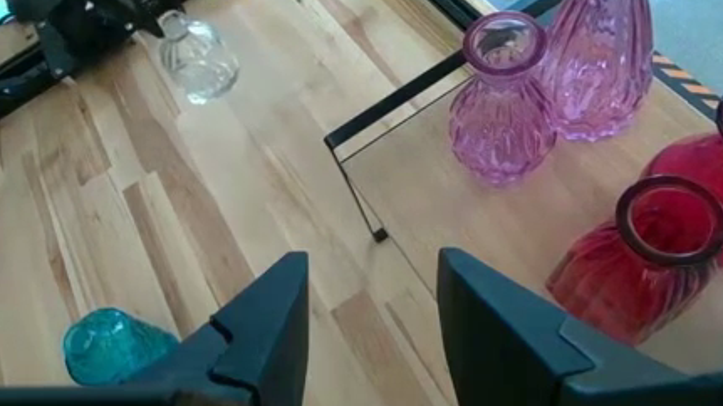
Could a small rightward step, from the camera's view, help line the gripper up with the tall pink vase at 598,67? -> yes
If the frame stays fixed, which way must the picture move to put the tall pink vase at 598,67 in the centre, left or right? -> left
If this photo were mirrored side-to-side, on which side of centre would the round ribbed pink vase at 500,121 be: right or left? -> left
